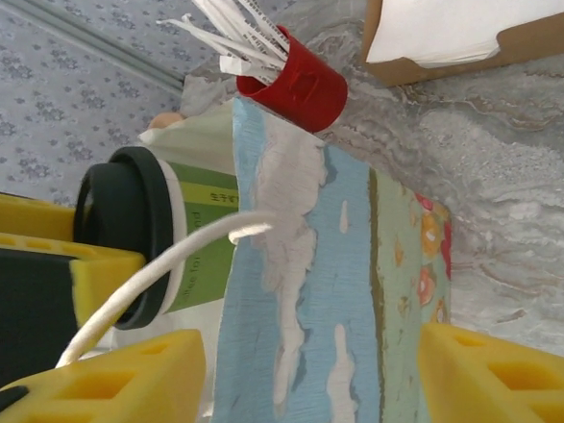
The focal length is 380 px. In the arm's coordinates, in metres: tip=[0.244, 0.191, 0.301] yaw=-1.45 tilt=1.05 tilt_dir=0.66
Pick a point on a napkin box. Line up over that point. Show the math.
Napkin box: pixel (561, 33)
Spot straight below the gripper: (558, 348)
Error right in the picture: about 0.069 m
Error up in the picture: about 0.246 m
Picture right, in the arm's axes = (cos(yaw), sin(yaw)) = (cos(-1.45), sin(-1.45)) = (0.121, -0.993)
Picture up, in the arm's axes = (-sin(yaw), cos(yaw)) = (0.993, 0.121)
Move = error right * picture right + error up * picture up = 0.069 * (0.121, -0.993) + 0.246 * (0.993, 0.121) = (0.253, -0.039) m
Target = tip + move = (0.244, 0.191) + (0.253, -0.039) = (0.497, 0.152) m
Distance to move = sqrt(0.253^2 + (-0.039)^2) = 0.256 m
Lined up already (within 0.02 m)? 0.256 >= 0.02, so no
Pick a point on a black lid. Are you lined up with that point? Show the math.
Black lid: pixel (124, 211)
Spot straight below the gripper: (558, 348)
Error right in the picture: about -0.088 m
Error up in the picture: about 0.055 m
Picture right, in the arm's axes = (cos(yaw), sin(yaw)) = (cos(-1.45), sin(-1.45)) = (0.121, -0.993)
Picture up, in the arm's axes = (-sin(yaw), cos(yaw)) = (0.993, 0.121)
Move = error right * picture right + error up * picture up = -0.088 * (0.121, -0.993) + 0.055 * (0.993, 0.121) = (0.044, 0.094) m
Target = tip + move = (0.244, 0.191) + (0.044, 0.094) = (0.288, 0.285) m
Distance to move = sqrt(0.044^2 + 0.094^2) = 0.104 m
Lined up (within 0.02 m)? 0.104 >= 0.02, so no
